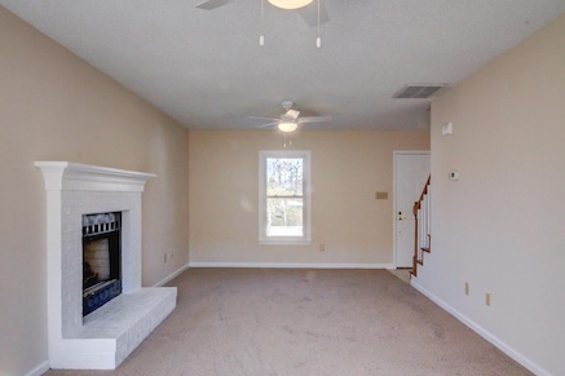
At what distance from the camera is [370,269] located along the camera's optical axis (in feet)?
22.2

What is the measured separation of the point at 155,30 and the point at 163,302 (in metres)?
2.58

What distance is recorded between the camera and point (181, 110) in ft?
16.9

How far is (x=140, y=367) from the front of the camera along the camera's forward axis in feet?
8.58

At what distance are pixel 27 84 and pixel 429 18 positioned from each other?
9.22 feet

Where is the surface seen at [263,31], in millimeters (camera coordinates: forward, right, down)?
(2776, -159, -1141)

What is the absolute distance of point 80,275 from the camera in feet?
9.19

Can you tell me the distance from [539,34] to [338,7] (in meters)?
1.58

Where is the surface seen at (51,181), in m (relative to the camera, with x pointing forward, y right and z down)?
(2.53, -1.70, -0.05)

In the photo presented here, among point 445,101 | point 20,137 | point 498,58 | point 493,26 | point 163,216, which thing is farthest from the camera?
point 163,216

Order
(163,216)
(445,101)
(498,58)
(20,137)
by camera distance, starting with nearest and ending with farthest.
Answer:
(20,137) → (498,58) → (445,101) → (163,216)

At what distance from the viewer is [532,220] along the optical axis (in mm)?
2983

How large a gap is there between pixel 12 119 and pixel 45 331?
1540 mm

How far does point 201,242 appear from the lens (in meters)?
6.76

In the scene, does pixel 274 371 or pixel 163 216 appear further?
pixel 163 216

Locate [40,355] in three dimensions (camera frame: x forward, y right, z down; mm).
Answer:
(2448, -1775, 1232)

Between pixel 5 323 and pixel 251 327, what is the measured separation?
212cm

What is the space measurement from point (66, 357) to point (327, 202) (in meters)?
5.11

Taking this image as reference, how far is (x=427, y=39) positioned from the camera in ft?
9.99

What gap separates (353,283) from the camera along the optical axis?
221 inches

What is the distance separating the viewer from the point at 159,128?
5.13 meters

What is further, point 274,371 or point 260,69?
point 260,69

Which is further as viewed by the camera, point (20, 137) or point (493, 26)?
point (493, 26)
